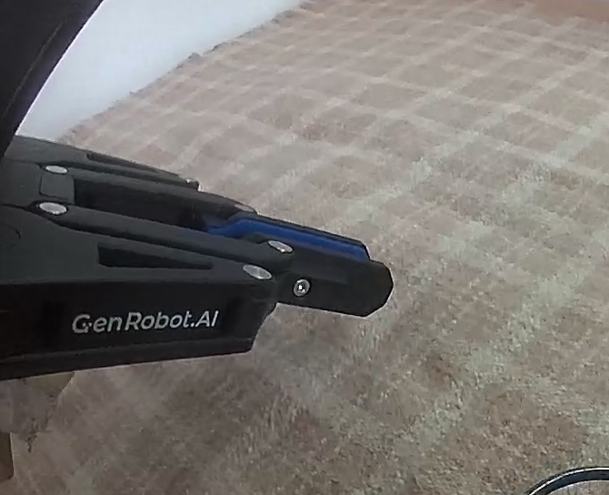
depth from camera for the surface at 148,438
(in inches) 7.3 inches
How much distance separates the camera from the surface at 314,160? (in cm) 29.2 centimeters
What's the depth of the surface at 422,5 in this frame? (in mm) 495 millimeters
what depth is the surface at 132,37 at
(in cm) 48.7 centimeters
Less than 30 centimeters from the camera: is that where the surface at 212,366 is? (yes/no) Yes
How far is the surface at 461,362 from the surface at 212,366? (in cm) 9.0 centimeters
